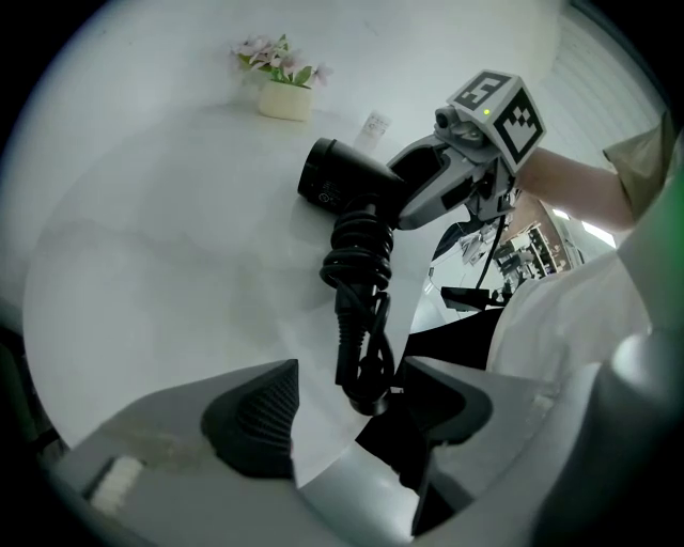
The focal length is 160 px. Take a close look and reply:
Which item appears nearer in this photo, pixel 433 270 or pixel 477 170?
pixel 477 170

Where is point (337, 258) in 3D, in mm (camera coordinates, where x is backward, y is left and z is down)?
(-116, 5, -13)

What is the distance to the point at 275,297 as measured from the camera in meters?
0.124

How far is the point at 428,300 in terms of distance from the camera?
1.337 m

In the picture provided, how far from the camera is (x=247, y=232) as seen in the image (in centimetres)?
13.3

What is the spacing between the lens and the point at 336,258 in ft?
0.383

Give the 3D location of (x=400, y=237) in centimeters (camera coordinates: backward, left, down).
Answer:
(-22.0, -7.9, -5.5)

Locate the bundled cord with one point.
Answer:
(357, 268)

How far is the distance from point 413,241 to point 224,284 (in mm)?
240

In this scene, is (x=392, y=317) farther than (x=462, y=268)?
No

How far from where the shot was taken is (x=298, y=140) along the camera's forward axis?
0.799 feet

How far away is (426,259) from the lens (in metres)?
0.234

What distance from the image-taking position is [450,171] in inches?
4.55

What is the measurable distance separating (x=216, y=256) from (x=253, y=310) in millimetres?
55

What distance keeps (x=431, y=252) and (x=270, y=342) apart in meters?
0.257

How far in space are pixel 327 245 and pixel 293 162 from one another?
15.6cm

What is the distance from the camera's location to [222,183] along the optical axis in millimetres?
141

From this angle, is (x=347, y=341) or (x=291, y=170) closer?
(x=347, y=341)

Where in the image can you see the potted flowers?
(282,97)
